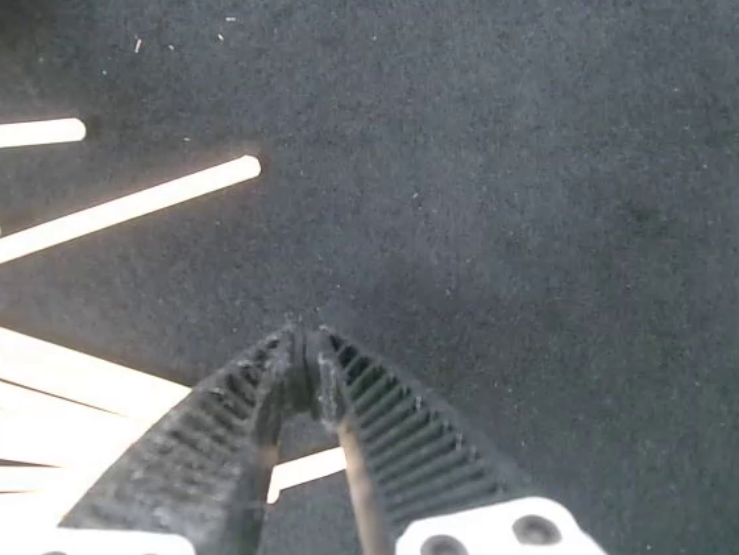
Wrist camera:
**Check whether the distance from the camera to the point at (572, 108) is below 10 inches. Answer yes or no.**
Yes

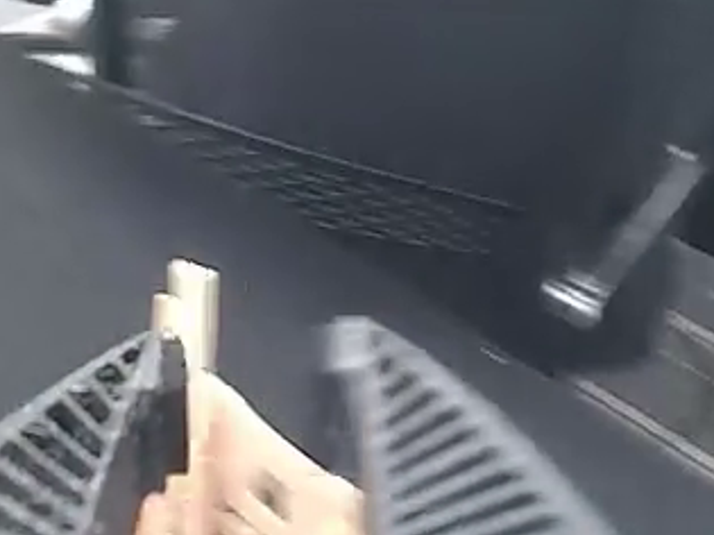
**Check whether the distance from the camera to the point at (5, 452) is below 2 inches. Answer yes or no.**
No

